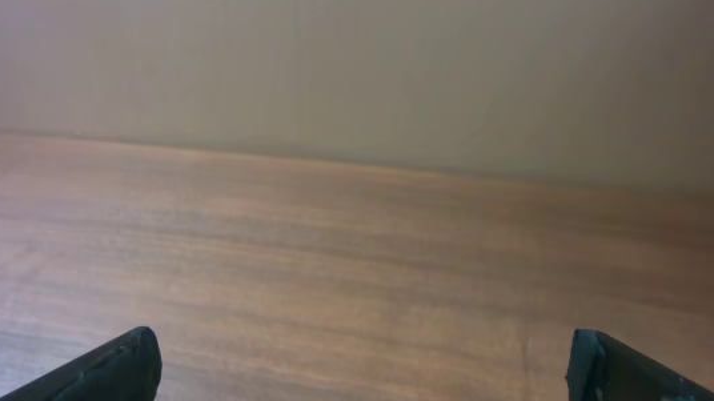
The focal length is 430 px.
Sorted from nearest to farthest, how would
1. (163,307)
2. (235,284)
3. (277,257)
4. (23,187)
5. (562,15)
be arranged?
1. (163,307)
2. (235,284)
3. (277,257)
4. (562,15)
5. (23,187)

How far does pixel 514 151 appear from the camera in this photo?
0.60 m

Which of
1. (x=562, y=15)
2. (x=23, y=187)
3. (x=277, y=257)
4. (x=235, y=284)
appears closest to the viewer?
(x=235, y=284)

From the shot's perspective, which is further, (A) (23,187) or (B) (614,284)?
(A) (23,187)

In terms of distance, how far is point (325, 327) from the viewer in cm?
35.3

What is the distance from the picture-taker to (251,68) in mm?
625

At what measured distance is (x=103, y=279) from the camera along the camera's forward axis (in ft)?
1.33

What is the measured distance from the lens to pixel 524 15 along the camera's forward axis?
0.52 m

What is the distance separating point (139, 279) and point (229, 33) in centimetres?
36.7

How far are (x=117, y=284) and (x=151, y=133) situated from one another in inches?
15.07

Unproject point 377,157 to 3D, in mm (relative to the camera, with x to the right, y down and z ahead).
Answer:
(32, -64, 649)

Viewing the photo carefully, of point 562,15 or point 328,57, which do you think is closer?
point 562,15

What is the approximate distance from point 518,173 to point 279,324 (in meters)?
0.42

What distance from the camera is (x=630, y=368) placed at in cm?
7.5

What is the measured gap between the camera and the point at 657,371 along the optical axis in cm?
7.1

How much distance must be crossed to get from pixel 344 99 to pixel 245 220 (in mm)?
233

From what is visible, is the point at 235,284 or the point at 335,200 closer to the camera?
the point at 235,284

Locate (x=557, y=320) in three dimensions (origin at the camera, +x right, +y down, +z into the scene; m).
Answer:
(0.169, 0.101, 0.359)

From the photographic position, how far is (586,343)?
90 millimetres

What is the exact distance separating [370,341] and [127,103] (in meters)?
0.58

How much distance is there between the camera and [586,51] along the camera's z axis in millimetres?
524

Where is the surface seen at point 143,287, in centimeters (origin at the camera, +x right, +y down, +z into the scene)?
(-19.2, 7.8, 39.6)

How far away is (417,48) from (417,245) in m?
0.27
